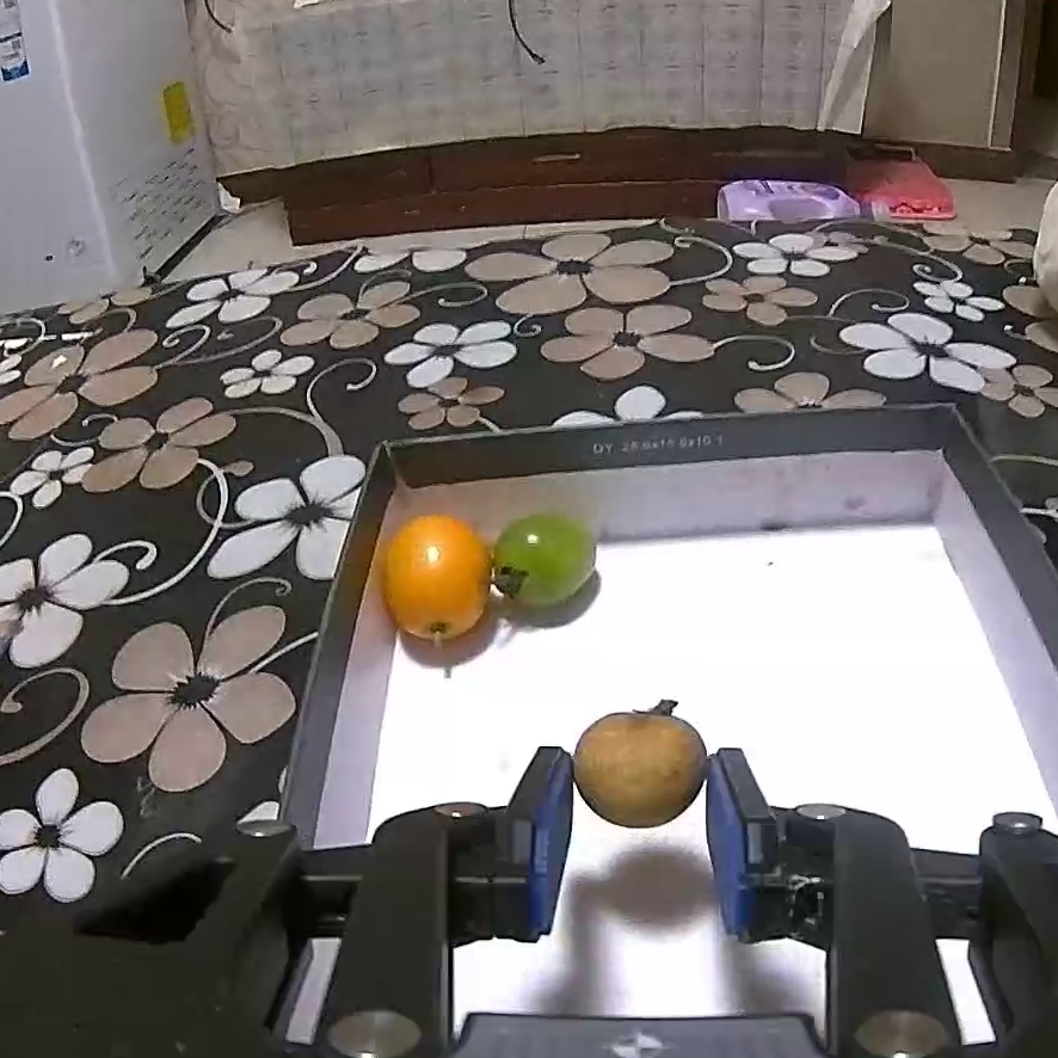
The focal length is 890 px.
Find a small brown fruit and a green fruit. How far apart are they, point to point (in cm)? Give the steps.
Small brown fruit: pixel (639, 763), depth ≈ 15.1 cm
Green fruit: pixel (546, 553), depth ≈ 24.5 cm
Offset across the image ≈ 4.5 cm
Depth offset = 24.5 - 15.1 = 9.4 cm
Straight-line distance = sqrt(offset across the image^2 + depth offset^2) = sqrt(4.5^2 + 9.4^2) = 10.4 cm
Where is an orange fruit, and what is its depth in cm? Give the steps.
Pixel: (434, 559)
Edge pixels: (437, 516), (437, 640)
Span in pixels = 640 - 516 = 124 px
Actual span ≈ 3.4 cm
Depth = focal length * actual span / span in pixels = 890 * 3.4 / 124 = 24.4 cm
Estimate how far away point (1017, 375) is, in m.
0.362
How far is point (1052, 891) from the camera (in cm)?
8.0
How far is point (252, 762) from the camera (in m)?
0.221
